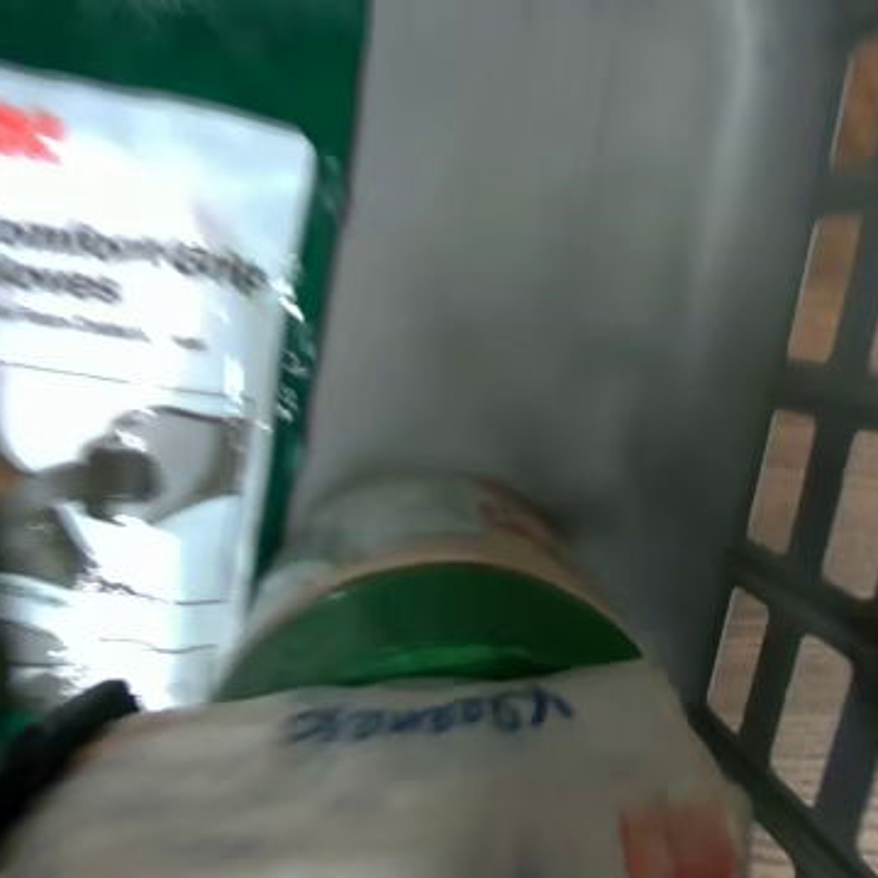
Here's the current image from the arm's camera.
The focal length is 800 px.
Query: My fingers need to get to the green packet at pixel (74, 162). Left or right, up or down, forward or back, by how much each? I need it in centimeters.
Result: Left 7.5 cm, up 5.6 cm, forward 6.6 cm
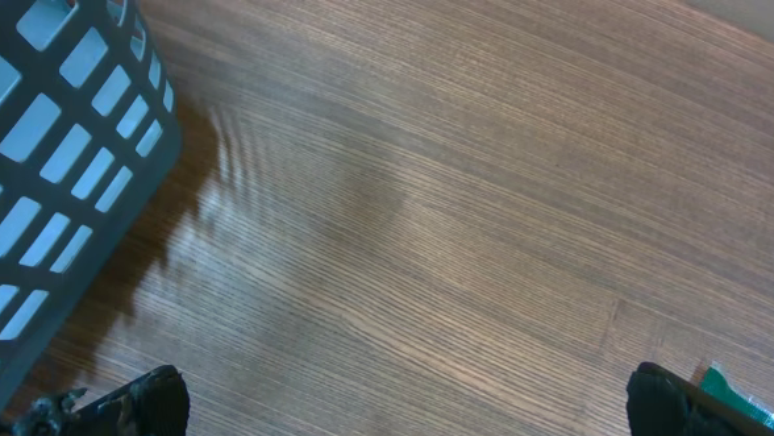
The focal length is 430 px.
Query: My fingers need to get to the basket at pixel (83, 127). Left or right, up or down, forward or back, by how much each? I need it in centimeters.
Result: Left 14.3 cm, up 3.4 cm, forward 11.7 cm
